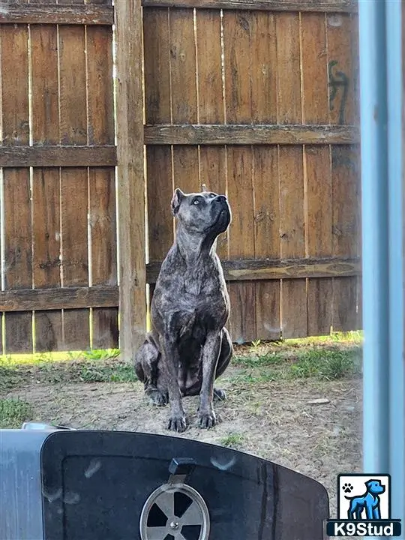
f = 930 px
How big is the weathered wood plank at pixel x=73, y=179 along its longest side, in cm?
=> ~159.3 cm.
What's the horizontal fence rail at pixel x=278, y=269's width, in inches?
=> ~3.4 in.
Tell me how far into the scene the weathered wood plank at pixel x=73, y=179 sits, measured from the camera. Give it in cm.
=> ~470.2 cm.
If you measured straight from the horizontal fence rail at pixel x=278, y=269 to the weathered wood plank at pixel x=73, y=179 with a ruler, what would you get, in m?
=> ~1.148 m.
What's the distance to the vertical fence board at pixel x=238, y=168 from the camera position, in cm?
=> ~468.1 cm.
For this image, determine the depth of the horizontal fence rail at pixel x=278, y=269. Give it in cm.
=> ~443.3 cm.
